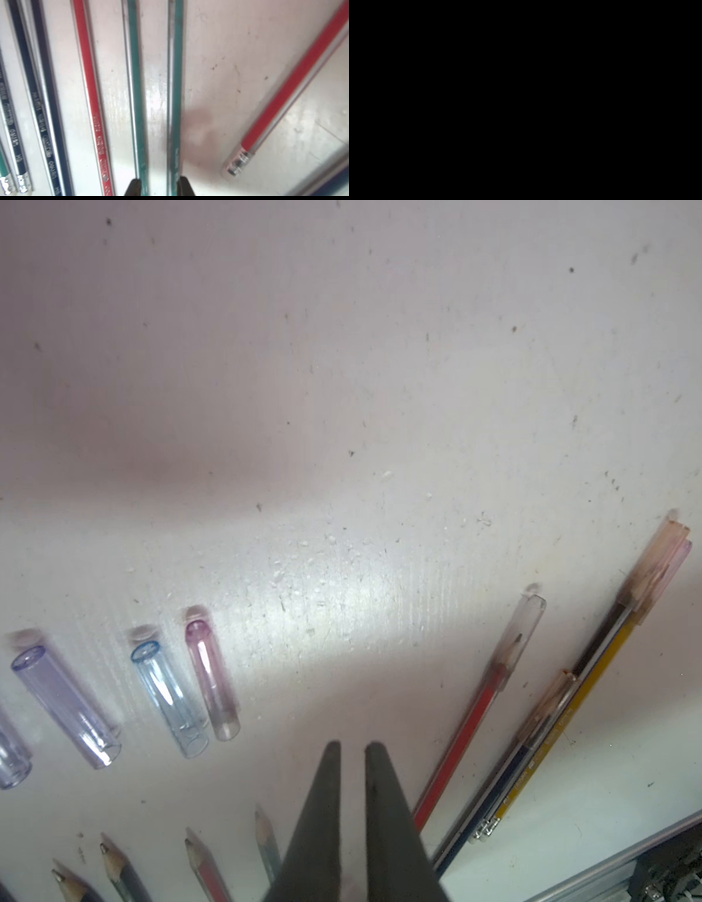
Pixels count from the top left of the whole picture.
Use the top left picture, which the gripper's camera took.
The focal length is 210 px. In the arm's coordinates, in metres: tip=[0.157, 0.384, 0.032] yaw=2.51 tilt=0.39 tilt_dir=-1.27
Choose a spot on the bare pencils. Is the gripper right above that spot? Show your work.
Bare pencils: at (84, 47)
Where the gripper would land: (174, 160)
Gap right in the picture ≈ -0.051 m
Gap up in the picture ≈ 0.057 m
Picture right, in the arm's axes = (cos(yaw), sin(yaw)) = (cos(2.51), sin(2.51)) = (-0.807, 0.590)
Picture up, in the arm's axes = (-sin(yaw), cos(yaw)) = (-0.590, -0.807)
Move = gap right × picture right + gap up × picture up = -0.051 × (-0.807, 0.590) + 0.057 × (-0.590, -0.807) = (0.008, -0.076) m
Goal = tip + move = (0.157, 0.384) + (0.008, -0.076) = (0.165, 0.308) m
Distance to move = √(0.008² + (-0.076)²) = 0.076 m
Lined up (within 0.02 m)? 0.076 ≥ 0.02, so no
